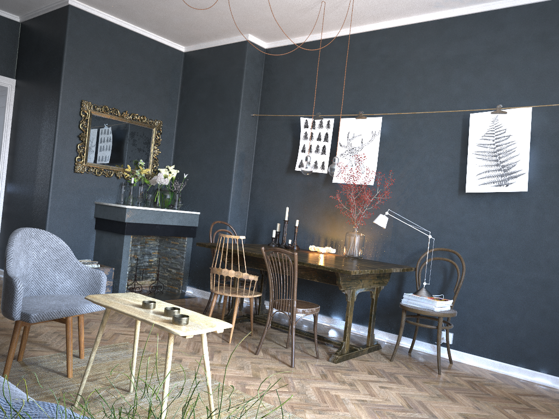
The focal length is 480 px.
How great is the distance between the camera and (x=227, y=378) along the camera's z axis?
3.02 m

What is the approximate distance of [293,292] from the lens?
3409 mm

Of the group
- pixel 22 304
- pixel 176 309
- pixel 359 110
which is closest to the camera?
pixel 176 309

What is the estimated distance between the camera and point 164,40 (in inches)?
229

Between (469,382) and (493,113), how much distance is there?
210 cm

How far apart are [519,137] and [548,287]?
1.17 meters

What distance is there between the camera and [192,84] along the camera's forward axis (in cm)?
595

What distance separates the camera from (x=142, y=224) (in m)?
5.15

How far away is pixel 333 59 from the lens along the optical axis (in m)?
5.02

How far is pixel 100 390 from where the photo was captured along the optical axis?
261 cm

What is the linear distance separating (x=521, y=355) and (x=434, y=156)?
1769mm

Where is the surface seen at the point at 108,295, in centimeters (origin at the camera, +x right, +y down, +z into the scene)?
(-88, 40, 248)

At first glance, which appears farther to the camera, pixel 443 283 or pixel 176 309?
pixel 443 283

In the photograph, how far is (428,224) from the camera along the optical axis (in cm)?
428

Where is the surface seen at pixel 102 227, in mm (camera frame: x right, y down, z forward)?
(-1927, 109, 5266)

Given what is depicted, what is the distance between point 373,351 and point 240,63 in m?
3.41

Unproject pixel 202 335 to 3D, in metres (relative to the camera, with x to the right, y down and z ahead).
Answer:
(-0.35, 0.54, 2.21)

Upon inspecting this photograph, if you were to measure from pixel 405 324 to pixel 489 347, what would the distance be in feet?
2.40

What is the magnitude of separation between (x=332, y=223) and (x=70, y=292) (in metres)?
2.65

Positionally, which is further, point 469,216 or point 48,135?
point 48,135

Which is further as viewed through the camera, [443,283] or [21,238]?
[443,283]

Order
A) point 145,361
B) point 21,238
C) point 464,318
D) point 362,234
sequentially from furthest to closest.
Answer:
point 362,234 → point 464,318 → point 145,361 → point 21,238

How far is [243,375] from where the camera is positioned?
3121 mm
